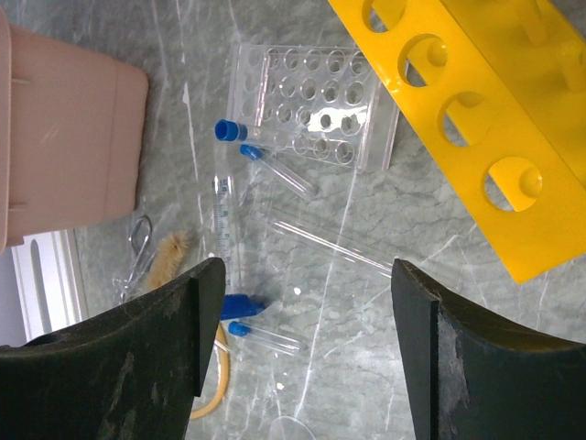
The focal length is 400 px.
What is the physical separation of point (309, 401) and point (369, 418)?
0.193 feet

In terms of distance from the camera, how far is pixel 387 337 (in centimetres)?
28.7

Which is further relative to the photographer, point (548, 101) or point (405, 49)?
point (548, 101)

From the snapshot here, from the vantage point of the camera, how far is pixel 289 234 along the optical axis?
339 millimetres

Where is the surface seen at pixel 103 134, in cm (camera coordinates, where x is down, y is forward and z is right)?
(-8.5, 40.8, -18.8)

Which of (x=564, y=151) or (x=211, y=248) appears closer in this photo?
(x=564, y=151)

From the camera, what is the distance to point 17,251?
0.707 metres

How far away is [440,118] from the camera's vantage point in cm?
16.3

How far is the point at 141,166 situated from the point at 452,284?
0.370 metres

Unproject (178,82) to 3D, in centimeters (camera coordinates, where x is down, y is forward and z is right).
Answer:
(-14.2, 41.7, -11.7)

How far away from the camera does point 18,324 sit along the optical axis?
2.457ft

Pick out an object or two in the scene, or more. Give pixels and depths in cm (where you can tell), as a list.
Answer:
- tubes (280, 170): 33.7 cm
- clear well plate (312, 104)

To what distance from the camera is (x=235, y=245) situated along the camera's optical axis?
15.07 inches

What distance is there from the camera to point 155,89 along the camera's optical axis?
442 millimetres

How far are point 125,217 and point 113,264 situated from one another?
0.074m

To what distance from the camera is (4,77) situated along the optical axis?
0.311m

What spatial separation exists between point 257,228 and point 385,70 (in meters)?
0.214

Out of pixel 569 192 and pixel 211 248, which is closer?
pixel 569 192
